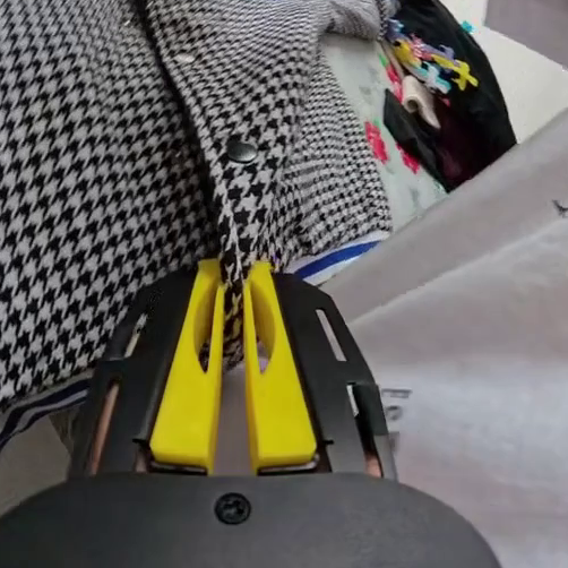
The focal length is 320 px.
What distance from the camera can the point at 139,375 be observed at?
0.073m

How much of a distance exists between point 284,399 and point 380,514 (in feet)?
0.114

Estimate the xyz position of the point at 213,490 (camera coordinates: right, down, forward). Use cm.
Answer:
(-1.2, 3.7, 5.0)

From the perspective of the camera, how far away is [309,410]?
0.244 ft

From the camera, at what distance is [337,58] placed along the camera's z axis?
43.5cm

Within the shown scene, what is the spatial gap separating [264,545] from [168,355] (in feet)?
0.170

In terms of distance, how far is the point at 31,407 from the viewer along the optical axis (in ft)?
0.394

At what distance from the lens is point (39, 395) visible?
0.117 metres

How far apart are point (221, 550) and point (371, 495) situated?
29mm

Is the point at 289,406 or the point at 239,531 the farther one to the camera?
the point at 289,406

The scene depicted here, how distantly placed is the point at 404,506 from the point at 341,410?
0.028 m

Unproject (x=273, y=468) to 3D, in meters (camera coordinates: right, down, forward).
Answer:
(-0.001, 0.041, 0.064)

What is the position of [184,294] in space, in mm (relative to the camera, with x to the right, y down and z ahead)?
(-32, 4, 100)

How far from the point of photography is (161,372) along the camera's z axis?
0.245 ft

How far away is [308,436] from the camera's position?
6.8cm

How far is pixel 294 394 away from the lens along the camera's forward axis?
77 mm

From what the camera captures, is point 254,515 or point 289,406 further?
point 289,406

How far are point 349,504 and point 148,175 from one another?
0.569 ft

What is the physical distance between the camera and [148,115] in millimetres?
158

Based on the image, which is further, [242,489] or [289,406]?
[289,406]
